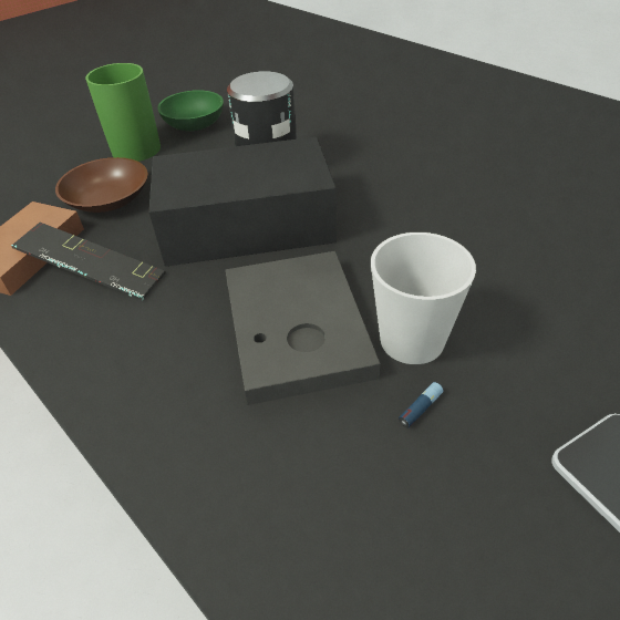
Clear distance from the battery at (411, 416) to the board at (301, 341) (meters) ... 0.037 metres
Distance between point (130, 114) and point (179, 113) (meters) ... 0.133 metres
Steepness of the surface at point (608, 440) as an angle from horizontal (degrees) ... 0°
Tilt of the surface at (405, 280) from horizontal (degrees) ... 82°
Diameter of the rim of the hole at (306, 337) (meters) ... 0.032 metres
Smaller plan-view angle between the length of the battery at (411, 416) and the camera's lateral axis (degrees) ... 46°
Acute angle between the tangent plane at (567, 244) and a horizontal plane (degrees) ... 0°
